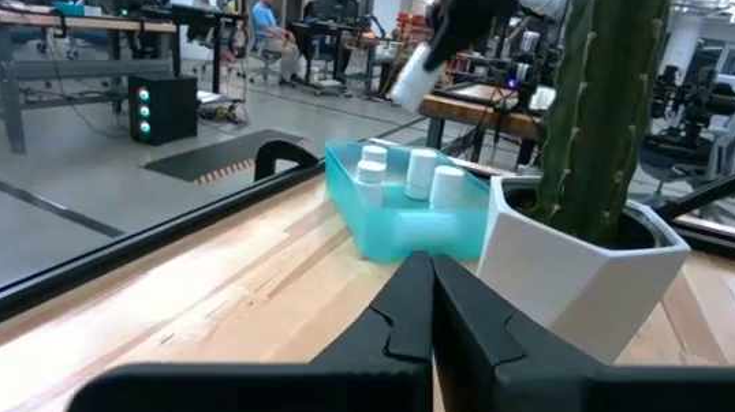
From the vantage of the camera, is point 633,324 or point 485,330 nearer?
point 485,330

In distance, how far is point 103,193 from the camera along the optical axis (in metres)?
2.64

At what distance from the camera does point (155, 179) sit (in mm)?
2952

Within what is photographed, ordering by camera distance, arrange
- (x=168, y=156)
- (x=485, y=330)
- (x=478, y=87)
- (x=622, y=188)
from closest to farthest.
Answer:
(x=485, y=330) < (x=622, y=188) < (x=478, y=87) < (x=168, y=156)

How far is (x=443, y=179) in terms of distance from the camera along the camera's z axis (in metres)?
0.60

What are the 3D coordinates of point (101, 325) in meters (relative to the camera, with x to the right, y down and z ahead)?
(-0.206, 0.093, 0.354)

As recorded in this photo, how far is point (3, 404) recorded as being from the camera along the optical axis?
28.1cm

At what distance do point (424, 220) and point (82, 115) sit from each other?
4.35 m

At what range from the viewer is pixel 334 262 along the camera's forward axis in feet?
1.60

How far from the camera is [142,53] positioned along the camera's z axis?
3.91 metres

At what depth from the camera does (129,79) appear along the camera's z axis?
3.47 meters

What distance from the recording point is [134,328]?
1.166 ft

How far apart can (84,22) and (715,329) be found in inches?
149.94

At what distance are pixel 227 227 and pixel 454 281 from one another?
48.3 centimetres

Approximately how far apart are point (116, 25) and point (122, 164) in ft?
3.60

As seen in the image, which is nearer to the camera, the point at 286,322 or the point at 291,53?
the point at 286,322

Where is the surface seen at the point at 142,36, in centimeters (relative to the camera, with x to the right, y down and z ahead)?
(-188.2, -143.0, 378.5)

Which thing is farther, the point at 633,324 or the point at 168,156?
the point at 168,156

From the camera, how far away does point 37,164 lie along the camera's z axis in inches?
113.64

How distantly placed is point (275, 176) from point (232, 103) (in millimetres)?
4518

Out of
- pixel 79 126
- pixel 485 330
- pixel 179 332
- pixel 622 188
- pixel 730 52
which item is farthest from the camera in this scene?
pixel 730 52

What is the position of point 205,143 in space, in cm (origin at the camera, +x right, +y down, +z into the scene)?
(-134.7, -52.1, 376.9)

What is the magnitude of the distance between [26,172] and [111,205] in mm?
711
